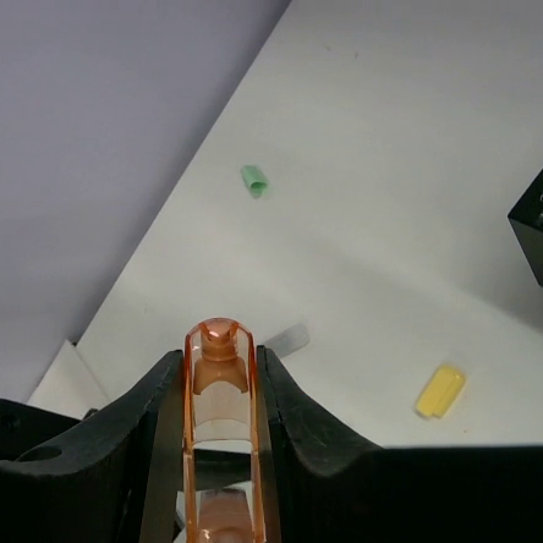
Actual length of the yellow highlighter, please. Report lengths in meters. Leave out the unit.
0.047
